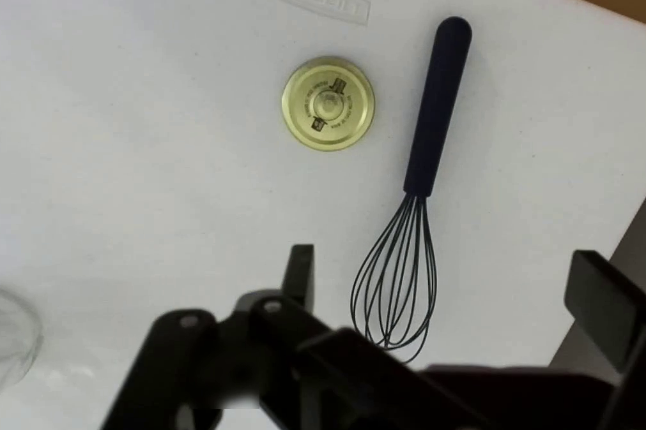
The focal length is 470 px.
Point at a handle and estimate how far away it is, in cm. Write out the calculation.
Pixel: (453, 35)
Endpoints: (418, 195), (458, 17)
Apparent span = √((458 - 418)² + (195 - 17)²) = 182 px
Actual span ≈ 12.4 cm
Depth = focal length × actual span / apparent span = 470 × 12.4 / 182 = 32.0 cm
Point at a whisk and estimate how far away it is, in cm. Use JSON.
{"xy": [399, 260], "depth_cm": 38.6}
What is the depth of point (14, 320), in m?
0.385
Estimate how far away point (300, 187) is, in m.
0.364
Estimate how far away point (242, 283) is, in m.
0.394
